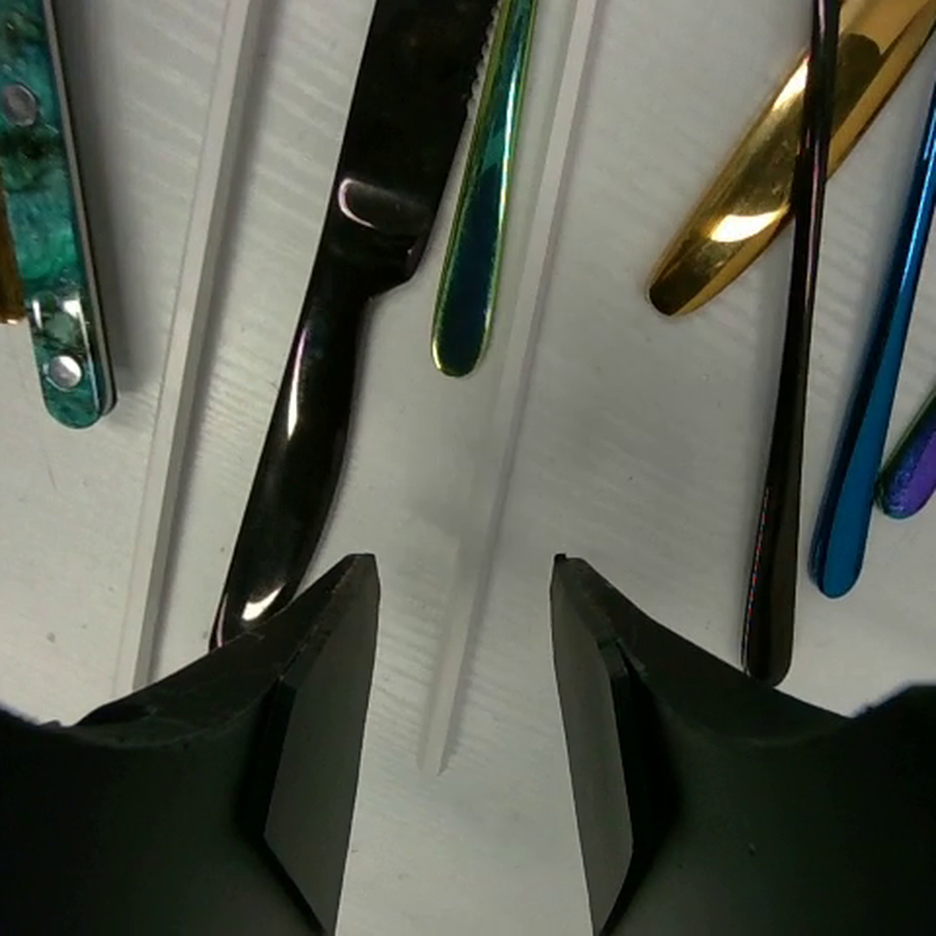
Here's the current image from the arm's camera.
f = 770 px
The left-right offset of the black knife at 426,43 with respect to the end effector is 0.006 m left.
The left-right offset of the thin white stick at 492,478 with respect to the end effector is 0.006 m right.
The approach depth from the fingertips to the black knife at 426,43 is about 0.055 m.
